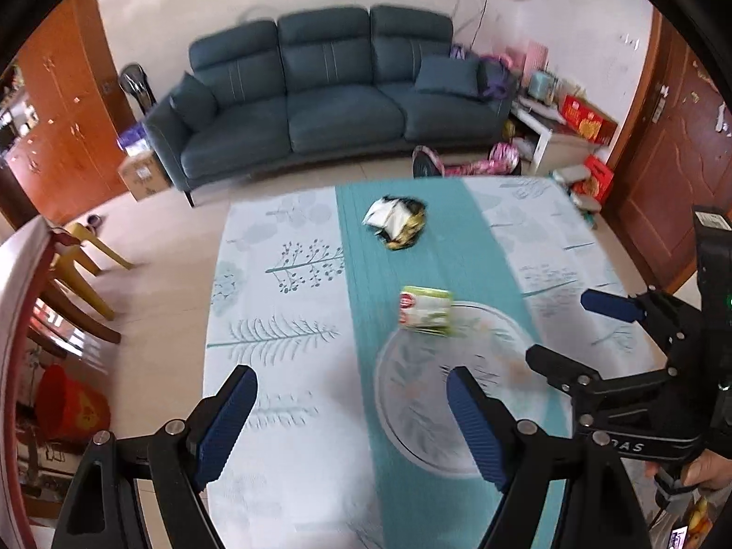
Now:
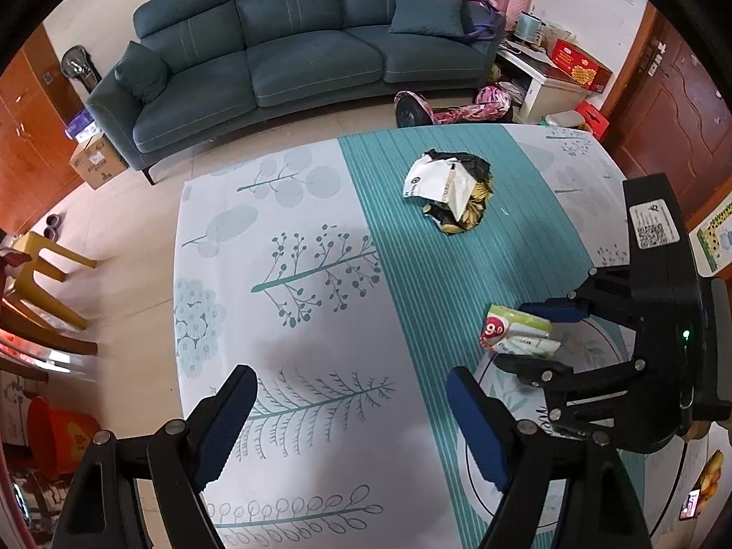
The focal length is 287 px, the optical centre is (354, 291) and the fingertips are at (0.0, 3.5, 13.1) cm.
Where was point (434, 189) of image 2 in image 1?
[380, 219]
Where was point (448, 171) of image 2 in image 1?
[391, 208]
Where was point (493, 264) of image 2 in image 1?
[420, 269]
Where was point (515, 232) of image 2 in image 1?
[444, 251]
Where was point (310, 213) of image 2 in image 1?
[308, 232]
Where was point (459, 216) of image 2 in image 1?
[395, 236]
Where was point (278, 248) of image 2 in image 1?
[285, 250]
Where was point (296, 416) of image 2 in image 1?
[276, 342]
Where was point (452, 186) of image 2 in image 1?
[392, 217]
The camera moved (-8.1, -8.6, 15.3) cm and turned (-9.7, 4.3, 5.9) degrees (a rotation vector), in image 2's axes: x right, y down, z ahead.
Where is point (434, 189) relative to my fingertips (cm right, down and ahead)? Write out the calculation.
Same point in image 1: (380, 219)
Lens distortion: too large to triangulate
Estimated depth ≈ 24.9 cm
Right of the camera ≈ 7.5 cm
Down from the camera ≈ -9.5 cm
Offset = (right, down, depth) − fingertips = (7.5, -9.5, 24.9) − (0.0, 3.5, 13.1) = (7.5, -13.0, 11.8) cm
Is that point where the fingertips would close? no
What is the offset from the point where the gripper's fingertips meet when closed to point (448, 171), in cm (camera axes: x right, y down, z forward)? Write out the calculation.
Same point in image 1: (391, 208)
Lens distortion: too large to triangulate
Estimated depth ≈ 24.7 cm
Right of the camera ≈ 9.0 cm
Down from the camera ≈ -11.4 cm
Offset = (right, down, depth) − fingertips = (9.0, -11.4, 24.7) − (0.0, 3.5, 13.1) = (9.0, -14.9, 11.6) cm
Is that point where the fingertips would close? no
